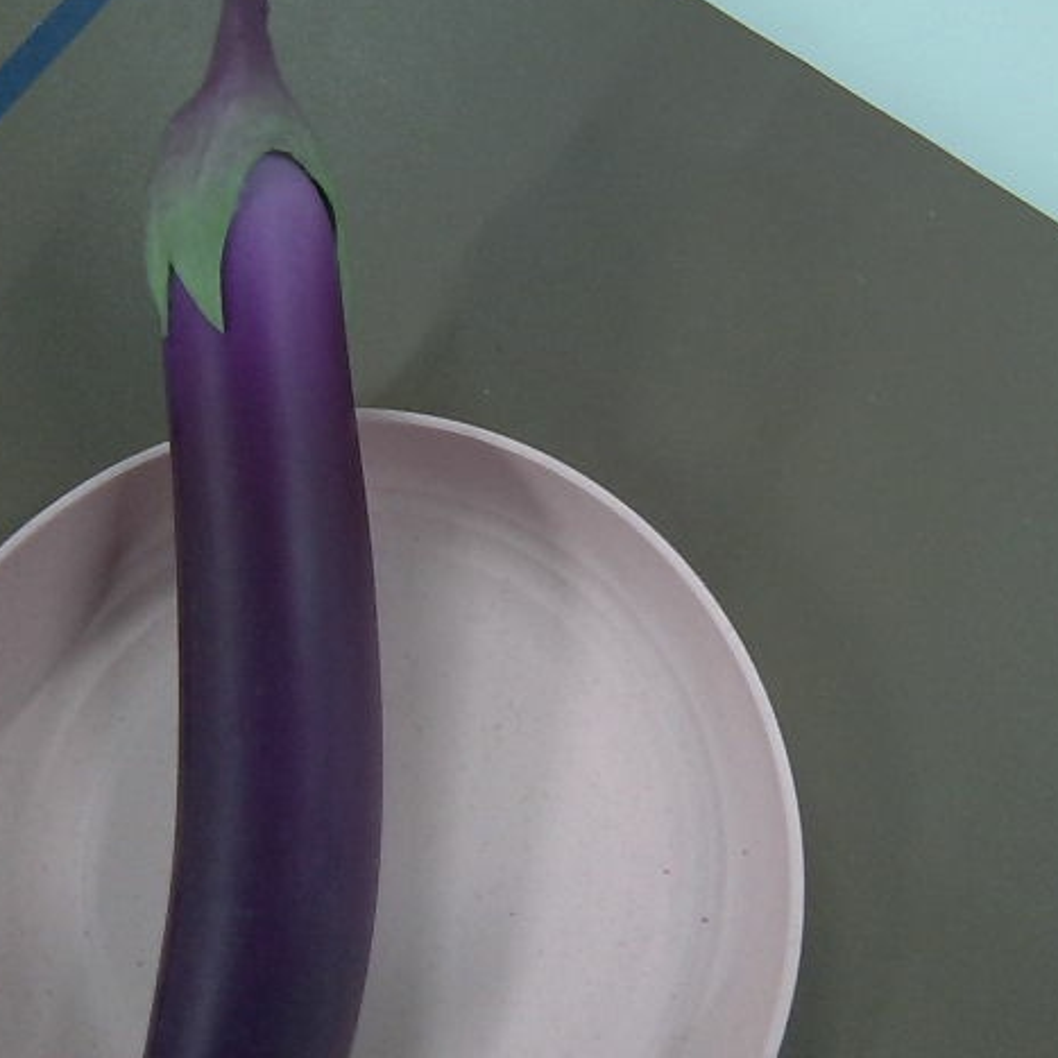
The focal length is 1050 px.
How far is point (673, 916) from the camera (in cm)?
23.6
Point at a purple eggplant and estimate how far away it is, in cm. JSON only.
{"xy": [279, 787], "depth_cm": 19.8}
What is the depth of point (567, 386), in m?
0.268
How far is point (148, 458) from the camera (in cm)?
23.3
